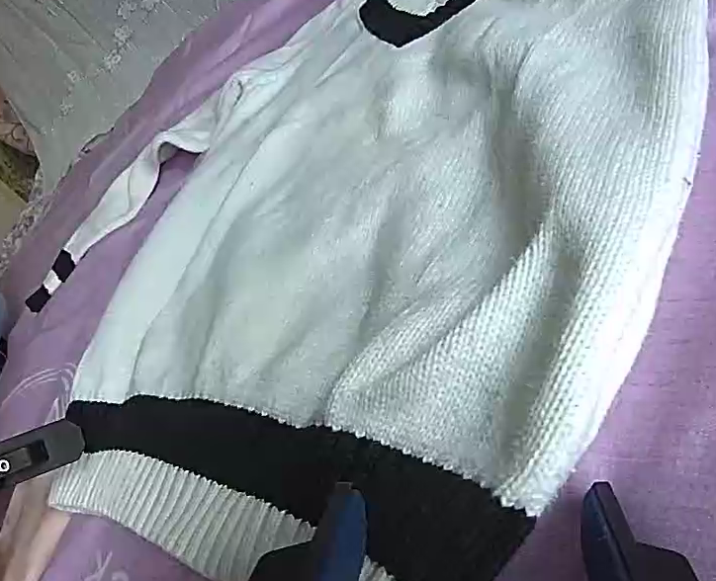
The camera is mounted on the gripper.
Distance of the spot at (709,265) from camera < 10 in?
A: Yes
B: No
A: Yes
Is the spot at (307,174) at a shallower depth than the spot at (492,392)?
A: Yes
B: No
B: No
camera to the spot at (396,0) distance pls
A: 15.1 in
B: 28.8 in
A: 15.1 in
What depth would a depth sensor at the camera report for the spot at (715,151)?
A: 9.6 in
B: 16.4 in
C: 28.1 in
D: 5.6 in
D: 5.6 in
